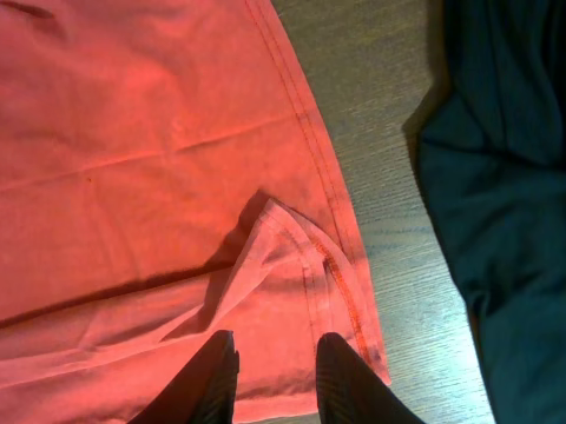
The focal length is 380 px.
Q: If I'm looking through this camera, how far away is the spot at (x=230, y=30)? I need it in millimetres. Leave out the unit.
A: 248
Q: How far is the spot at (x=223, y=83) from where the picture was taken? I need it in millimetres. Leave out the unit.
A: 252
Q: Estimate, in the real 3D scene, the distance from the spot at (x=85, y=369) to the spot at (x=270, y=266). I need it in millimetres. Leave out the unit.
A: 160
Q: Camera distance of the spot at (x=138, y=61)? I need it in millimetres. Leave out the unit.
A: 252
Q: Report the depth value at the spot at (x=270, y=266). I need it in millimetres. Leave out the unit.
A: 266
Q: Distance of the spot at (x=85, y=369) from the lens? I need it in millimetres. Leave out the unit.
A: 280
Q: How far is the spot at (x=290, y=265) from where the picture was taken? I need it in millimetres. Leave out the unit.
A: 266
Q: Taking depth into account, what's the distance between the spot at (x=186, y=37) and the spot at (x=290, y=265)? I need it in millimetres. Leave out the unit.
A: 168
